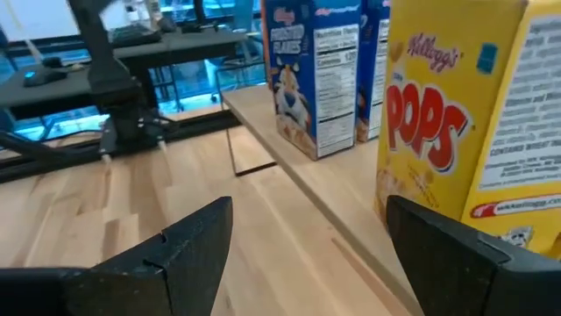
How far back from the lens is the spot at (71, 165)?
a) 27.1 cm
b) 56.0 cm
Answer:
b)
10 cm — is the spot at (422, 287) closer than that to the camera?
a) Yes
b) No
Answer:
a)
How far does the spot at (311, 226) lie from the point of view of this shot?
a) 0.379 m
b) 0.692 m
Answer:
a)
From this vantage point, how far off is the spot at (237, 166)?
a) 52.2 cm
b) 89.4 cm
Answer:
a)
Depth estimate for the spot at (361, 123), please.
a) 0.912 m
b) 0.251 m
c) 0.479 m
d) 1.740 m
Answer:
b)
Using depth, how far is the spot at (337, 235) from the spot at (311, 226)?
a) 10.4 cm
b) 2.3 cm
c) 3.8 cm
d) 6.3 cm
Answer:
c)
